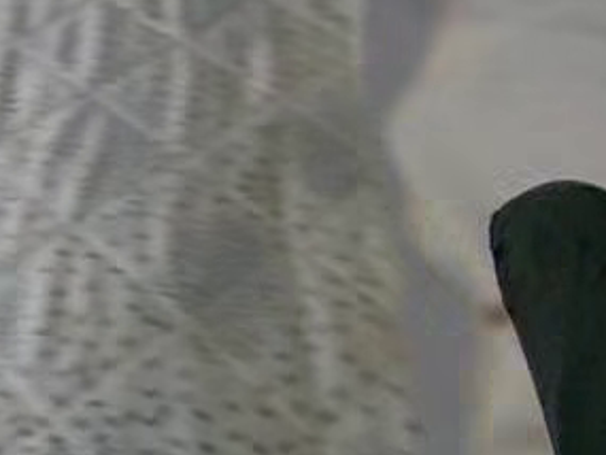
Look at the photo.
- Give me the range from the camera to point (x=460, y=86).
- 0.452 meters
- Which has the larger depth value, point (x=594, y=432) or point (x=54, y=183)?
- point (x=54, y=183)
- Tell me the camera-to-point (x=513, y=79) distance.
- 0.436 meters
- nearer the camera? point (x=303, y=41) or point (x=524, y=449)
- point (x=524, y=449)
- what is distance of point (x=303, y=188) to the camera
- 0.563 meters
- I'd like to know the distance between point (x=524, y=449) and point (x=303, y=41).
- 0.396 meters
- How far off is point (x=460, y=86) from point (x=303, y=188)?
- 0.144 meters
